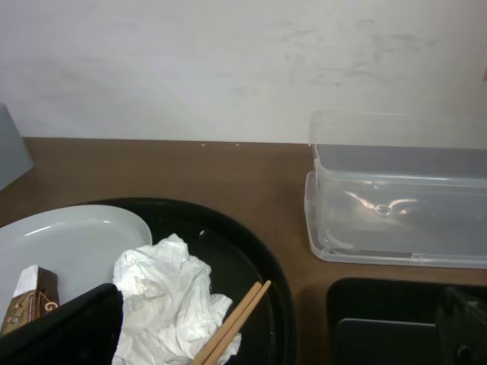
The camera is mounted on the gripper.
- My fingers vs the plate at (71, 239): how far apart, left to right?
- 22.9 cm to the left
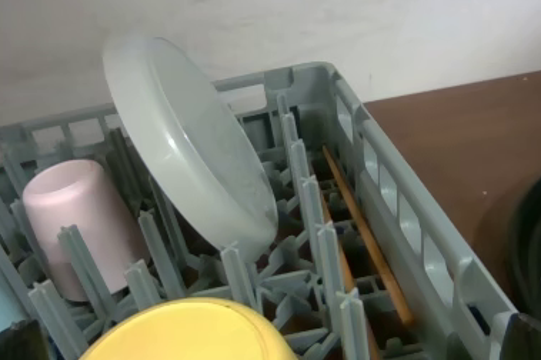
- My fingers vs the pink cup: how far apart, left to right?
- 13.3 cm to the left
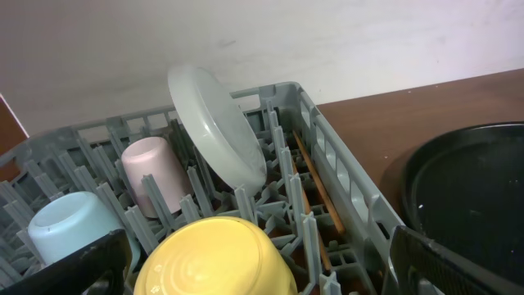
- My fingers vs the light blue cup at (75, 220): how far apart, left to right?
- 15.9 cm to the left
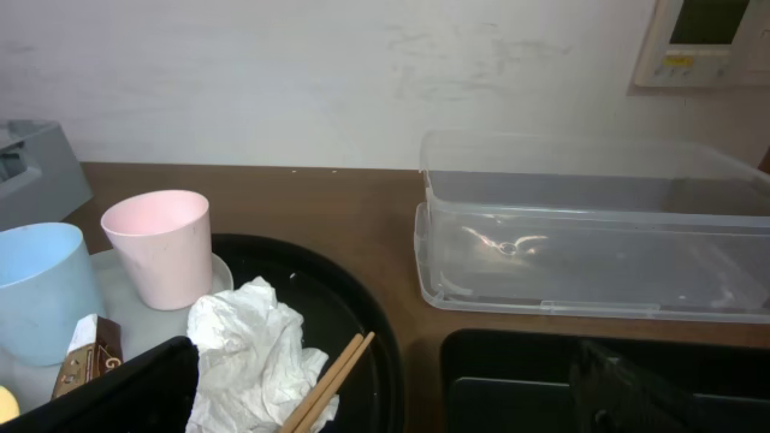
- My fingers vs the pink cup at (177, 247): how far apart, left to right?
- 15.7 cm to the left
